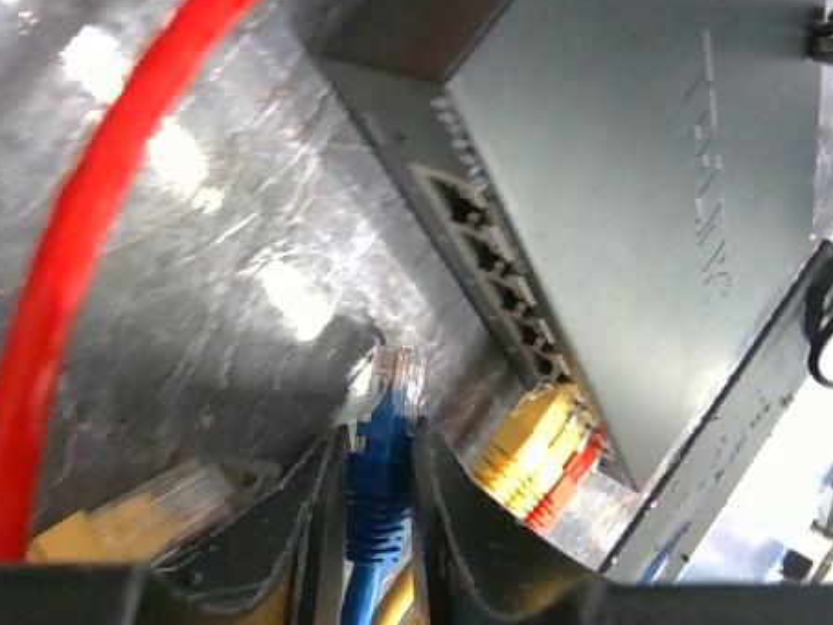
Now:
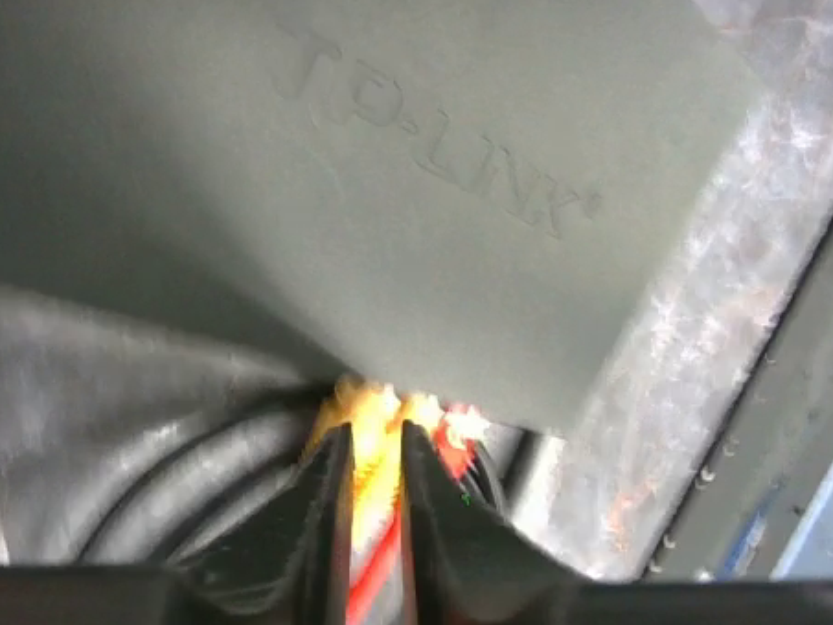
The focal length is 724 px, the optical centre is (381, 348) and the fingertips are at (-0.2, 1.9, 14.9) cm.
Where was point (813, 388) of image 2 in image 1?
[725, 451]
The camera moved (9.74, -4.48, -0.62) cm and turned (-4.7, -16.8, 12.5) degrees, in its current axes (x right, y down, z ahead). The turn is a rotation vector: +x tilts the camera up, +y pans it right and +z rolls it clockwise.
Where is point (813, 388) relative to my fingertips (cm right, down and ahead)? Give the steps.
Match in image 1: (725, 451)
Lens distortion: small
With the camera's turn undone = (725, 451) rotated by (4.7, 16.8, -12.5) degrees = (1045, 287)
Shift in x = 1045 − 813 = 232 px
Pixels from centre = 1045 − 381 = 664 px
Depth = (focal length × move right − pixels from centre × move ahead) ÷ shift = (724 × 9.74 − 664 × (-0.62)) ÷ 232 = (7051.76 − (-411.68)) ÷ 232 = 7463.44 ÷ 232 = 32.2 cm
Right of the camera ≈ 19.5 cm
Down from the camera ≈ 1.8 cm
Offset = (right, down, depth) − fingertips = (19.5, 1.8, 32.2) − (-0.2, 1.9, 14.9) = (19.7, -0.1, 17.3) cm
Between the fingers? no
